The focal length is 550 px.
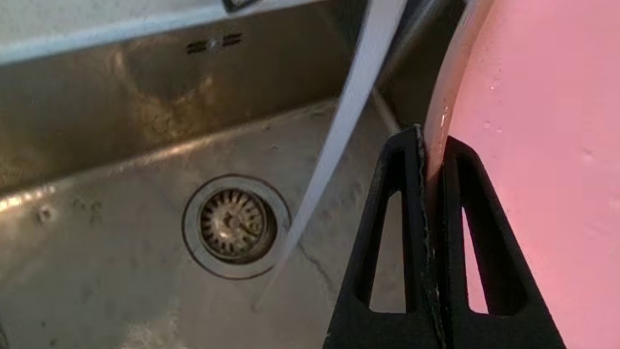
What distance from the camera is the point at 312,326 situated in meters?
0.585

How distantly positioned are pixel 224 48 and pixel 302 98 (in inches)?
6.09

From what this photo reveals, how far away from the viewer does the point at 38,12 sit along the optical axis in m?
0.411

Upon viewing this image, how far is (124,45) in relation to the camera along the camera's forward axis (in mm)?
437

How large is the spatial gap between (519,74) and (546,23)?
17mm

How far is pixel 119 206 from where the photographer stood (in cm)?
58.4

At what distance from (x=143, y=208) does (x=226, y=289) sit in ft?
0.393

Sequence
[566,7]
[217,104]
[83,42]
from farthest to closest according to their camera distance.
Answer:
[217,104] > [83,42] > [566,7]

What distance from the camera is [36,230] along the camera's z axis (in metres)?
0.553

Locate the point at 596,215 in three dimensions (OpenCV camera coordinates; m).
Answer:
(0.098, 0.014, 0.177)

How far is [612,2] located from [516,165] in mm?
59

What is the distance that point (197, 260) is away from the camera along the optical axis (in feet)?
1.919

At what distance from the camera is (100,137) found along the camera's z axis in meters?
0.531

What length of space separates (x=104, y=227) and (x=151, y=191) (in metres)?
0.059

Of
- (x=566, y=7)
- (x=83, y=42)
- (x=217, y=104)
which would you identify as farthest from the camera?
(x=217, y=104)

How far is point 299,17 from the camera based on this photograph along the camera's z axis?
1.665ft

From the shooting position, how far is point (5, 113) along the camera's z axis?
1.465ft

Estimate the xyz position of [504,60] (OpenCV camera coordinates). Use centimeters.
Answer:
(5.4, -3.2, 14.7)

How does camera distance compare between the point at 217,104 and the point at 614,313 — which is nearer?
the point at 614,313

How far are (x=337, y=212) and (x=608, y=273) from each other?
0.455m

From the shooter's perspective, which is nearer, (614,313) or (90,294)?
(614,313)

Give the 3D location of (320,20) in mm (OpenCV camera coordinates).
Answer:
(11, -147, 522)

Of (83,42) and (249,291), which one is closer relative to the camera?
(83,42)
